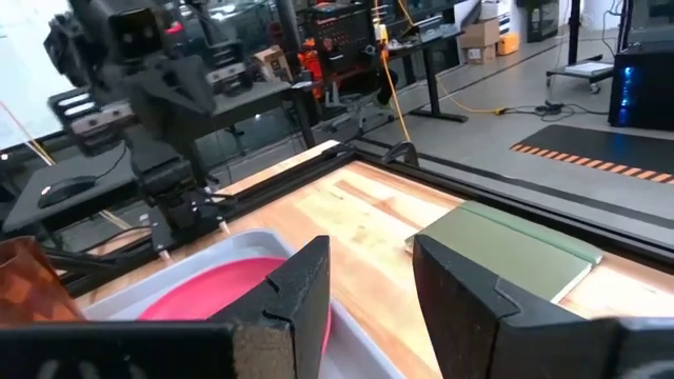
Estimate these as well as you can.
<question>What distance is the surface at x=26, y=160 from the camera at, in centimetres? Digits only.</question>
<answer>227.3</answer>
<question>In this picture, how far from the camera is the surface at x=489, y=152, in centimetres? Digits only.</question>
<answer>255.1</answer>
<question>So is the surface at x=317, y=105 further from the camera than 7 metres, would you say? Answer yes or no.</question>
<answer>No.</answer>
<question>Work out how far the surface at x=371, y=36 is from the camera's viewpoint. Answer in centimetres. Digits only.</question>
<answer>240.4</answer>
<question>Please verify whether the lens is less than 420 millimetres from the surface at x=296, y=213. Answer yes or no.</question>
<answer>No.</answer>
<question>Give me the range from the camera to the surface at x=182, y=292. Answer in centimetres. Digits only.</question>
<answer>42.9</answer>
